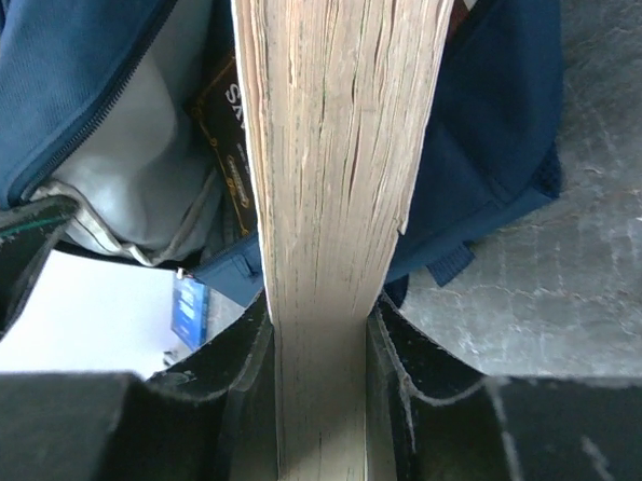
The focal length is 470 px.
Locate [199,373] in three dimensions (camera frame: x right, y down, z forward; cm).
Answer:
(-2.0, 2.2, 7.6)

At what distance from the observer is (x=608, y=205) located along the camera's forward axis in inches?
7.50

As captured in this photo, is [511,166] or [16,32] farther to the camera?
[511,166]

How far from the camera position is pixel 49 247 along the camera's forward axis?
24.9 centimetres

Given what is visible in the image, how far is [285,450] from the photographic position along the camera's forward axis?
118 mm

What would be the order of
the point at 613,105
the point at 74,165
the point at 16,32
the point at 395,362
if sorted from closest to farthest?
the point at 395,362 → the point at 16,32 → the point at 613,105 → the point at 74,165

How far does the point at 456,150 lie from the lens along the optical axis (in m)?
0.19

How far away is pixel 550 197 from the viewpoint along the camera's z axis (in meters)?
0.21

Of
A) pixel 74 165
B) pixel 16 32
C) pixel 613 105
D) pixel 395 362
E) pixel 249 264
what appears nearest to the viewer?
pixel 395 362

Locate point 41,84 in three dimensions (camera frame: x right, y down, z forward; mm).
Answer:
(-102, -57, 170)

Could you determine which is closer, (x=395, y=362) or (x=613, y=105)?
(x=395, y=362)

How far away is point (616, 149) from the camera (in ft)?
0.62

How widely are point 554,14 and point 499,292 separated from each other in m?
0.13

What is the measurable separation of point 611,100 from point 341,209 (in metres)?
0.16

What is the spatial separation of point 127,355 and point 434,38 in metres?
0.85

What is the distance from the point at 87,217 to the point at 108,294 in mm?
607

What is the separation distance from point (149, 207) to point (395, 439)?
0.791ft

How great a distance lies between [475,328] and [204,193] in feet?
0.63

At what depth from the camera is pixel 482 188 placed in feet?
0.65

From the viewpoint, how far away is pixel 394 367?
0.262 ft

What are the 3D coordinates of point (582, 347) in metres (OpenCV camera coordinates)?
(0.113, 0.046, 0.198)

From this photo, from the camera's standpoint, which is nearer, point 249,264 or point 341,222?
point 341,222

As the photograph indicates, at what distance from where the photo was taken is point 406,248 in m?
0.22
